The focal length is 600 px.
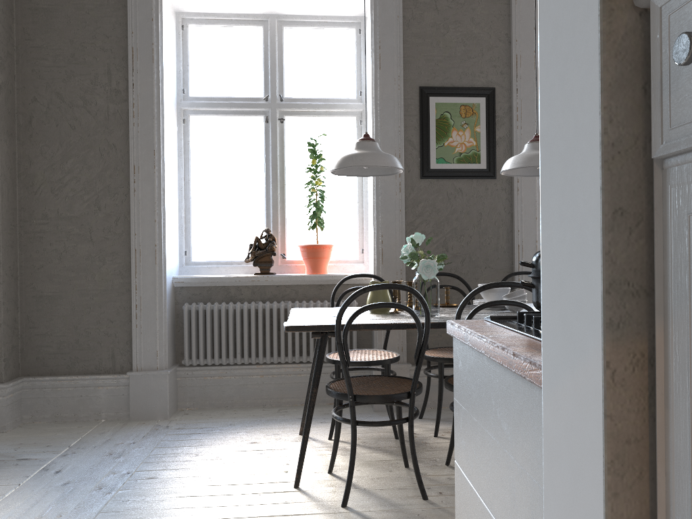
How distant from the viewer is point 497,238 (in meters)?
4.07

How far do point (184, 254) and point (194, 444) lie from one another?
4.80ft

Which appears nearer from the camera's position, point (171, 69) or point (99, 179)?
point (99, 179)

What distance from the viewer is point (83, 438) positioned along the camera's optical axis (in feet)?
11.3

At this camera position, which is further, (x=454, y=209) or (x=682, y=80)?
(x=454, y=209)

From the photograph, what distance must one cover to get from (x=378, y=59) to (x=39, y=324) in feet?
9.09

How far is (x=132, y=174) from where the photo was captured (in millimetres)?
3811

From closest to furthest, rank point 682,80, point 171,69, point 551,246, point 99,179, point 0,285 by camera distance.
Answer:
1. point 682,80
2. point 551,246
3. point 0,285
4. point 99,179
5. point 171,69

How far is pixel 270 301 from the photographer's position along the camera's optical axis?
4142 millimetres

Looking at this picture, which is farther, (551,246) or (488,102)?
(488,102)

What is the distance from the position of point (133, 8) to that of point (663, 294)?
4.04 meters

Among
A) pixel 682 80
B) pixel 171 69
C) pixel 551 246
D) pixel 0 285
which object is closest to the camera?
pixel 682 80

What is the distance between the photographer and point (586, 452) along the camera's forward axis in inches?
26.0

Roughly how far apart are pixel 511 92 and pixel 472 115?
1.04 ft

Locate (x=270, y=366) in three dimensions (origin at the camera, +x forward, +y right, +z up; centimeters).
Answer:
(409, -69, -73)

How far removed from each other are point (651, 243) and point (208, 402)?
3.87 meters

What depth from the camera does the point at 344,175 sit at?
10.5 ft

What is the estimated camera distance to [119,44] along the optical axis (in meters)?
3.84

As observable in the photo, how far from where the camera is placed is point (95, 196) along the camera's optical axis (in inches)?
151

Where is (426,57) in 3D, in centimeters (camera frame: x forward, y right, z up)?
(402, 37, 135)

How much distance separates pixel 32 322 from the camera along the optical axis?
3.79 metres

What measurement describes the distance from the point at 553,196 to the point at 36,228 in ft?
12.6

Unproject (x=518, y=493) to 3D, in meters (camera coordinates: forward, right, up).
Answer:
(1.05, 0.26, -0.41)
